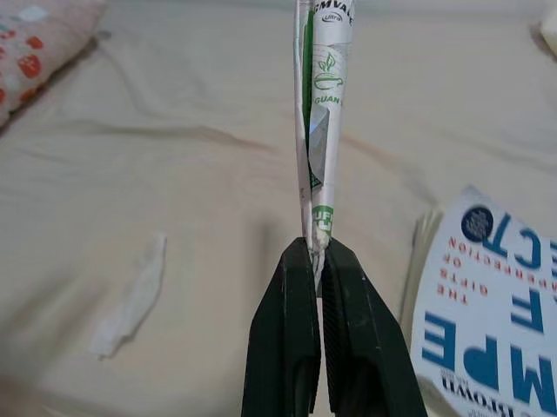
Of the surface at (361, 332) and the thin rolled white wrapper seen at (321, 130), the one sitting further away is the thin rolled white wrapper seen at (321, 130).
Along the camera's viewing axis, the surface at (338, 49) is 121mm out.
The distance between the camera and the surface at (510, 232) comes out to 336mm.
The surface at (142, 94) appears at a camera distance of 605mm.
